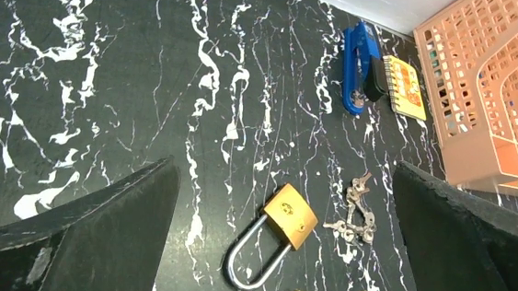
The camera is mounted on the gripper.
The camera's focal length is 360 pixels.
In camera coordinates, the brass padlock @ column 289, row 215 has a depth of 15 in.
